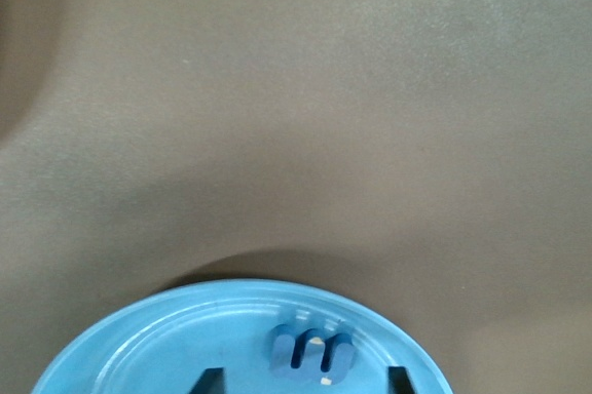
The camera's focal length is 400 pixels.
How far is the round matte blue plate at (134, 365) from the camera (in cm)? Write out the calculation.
Actual size ≈ 16.5 cm
Edges: (39, 381), (446, 381)
Size in pixels = 446 − 39 = 407 px
Depth = focal length × actual size / size in pixels = 400 × 16.5 / 407 = 16.2 cm
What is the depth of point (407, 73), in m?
0.156
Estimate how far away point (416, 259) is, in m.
0.181
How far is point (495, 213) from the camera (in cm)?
17.7
